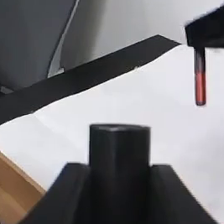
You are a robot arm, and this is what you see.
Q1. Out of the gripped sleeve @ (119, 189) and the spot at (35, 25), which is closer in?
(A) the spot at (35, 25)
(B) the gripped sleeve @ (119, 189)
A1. (B) the gripped sleeve @ (119, 189)

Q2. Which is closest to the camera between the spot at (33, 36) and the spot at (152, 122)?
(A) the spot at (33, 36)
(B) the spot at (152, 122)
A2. (B) the spot at (152, 122)

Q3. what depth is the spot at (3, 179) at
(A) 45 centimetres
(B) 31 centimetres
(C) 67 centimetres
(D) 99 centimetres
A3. (A) 45 centimetres

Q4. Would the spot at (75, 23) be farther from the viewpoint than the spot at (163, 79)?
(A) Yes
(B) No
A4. (A) Yes

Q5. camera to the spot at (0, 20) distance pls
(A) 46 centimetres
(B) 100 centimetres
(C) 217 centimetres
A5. (B) 100 centimetres

